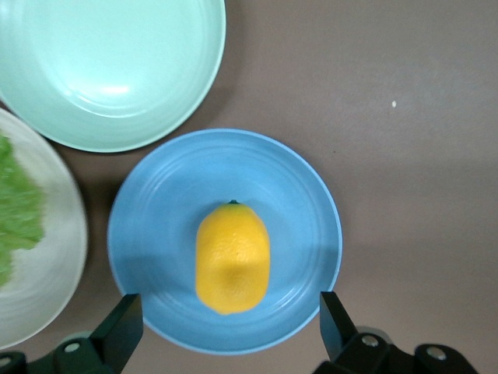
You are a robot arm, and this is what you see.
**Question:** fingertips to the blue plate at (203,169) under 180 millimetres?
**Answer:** yep

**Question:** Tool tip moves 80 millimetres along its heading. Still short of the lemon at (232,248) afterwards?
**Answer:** nope

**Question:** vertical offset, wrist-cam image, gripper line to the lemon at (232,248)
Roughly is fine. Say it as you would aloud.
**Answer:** up nine millimetres

